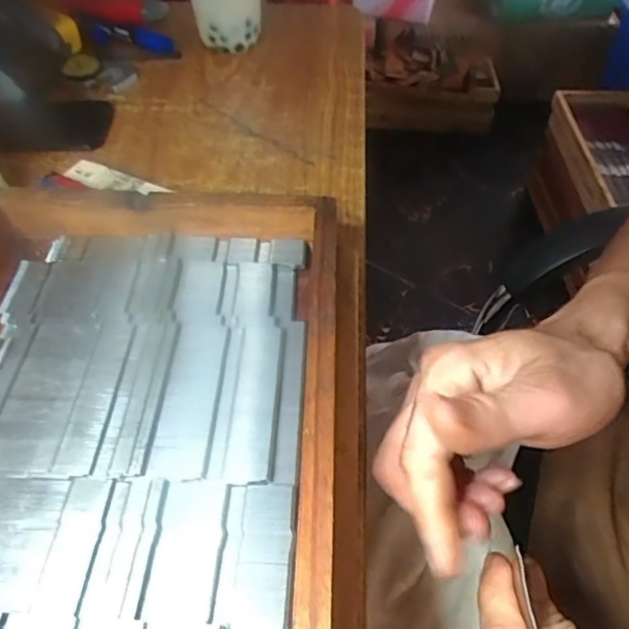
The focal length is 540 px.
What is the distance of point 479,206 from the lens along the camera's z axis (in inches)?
60.56

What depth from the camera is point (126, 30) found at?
0.533 meters

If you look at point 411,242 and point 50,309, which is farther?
point 411,242

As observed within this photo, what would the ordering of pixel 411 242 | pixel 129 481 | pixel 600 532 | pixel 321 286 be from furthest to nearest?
pixel 411 242 > pixel 600 532 > pixel 321 286 > pixel 129 481

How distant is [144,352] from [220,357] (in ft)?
0.118

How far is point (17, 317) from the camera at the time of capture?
0.274 metres

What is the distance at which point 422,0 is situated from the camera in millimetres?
1663

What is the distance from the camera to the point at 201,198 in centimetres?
29.1

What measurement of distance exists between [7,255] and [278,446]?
0.188m

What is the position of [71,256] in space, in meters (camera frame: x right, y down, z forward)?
(-0.135, -0.032, 0.302)

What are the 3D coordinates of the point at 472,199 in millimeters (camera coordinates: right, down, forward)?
(455, -332, 1563)

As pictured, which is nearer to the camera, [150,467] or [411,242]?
[150,467]

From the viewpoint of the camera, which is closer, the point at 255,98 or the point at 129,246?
the point at 129,246

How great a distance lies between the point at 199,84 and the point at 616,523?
0.465m

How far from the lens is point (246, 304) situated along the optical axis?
0.274 metres

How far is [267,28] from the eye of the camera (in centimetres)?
54.8

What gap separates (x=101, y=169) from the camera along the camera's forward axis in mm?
371

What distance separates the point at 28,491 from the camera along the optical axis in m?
0.218

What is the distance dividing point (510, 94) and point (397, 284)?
99.5cm

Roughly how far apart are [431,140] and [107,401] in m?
1.774

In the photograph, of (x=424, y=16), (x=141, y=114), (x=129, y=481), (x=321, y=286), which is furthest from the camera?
(x=424, y=16)

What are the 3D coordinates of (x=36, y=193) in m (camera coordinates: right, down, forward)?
(-0.149, -0.065, 0.290)

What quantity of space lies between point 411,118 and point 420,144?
0.130 m
